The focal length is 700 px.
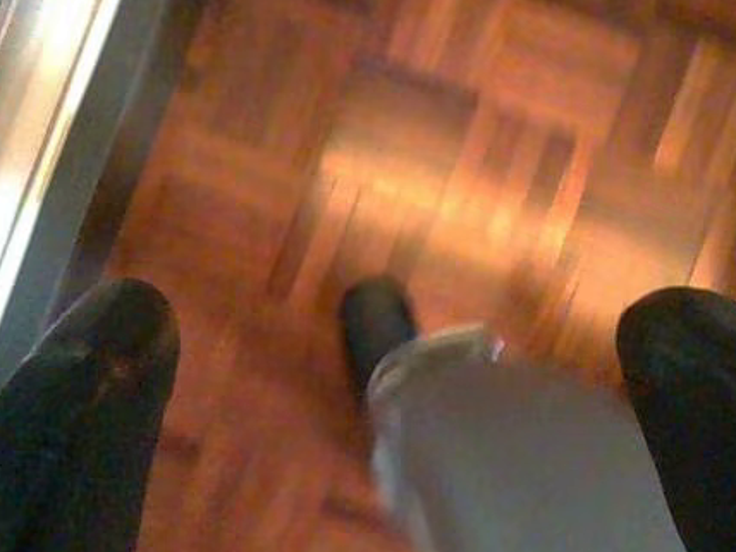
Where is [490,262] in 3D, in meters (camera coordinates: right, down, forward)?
(0.113, -0.013, 0.652)

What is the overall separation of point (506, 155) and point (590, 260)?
0.12m

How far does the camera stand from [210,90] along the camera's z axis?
2.065 feet

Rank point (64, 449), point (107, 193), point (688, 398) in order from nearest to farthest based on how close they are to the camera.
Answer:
point (64, 449), point (688, 398), point (107, 193)

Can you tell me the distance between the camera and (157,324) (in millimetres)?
92

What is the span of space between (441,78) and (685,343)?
58.4cm

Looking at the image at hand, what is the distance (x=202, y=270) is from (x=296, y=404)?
0.493 ft

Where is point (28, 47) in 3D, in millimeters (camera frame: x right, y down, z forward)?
(-250, -169, 511)

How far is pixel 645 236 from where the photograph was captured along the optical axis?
65.4 cm

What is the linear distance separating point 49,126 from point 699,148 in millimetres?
559

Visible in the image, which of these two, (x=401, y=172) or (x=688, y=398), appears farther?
(x=401, y=172)

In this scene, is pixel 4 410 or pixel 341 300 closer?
pixel 4 410

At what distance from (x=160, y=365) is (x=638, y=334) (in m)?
0.07

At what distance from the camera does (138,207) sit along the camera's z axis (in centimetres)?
63.3

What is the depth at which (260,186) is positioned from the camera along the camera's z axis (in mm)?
637

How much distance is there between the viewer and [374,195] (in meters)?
0.64

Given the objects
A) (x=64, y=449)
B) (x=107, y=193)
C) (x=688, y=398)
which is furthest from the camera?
(x=107, y=193)

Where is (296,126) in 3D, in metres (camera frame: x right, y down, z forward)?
(-0.065, -0.136, 0.636)

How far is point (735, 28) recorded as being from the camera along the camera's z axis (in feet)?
2.11

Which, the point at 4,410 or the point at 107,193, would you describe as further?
the point at 107,193

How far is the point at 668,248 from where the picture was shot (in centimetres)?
65.5

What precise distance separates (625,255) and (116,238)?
0.47m

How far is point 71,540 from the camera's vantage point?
6.5 cm
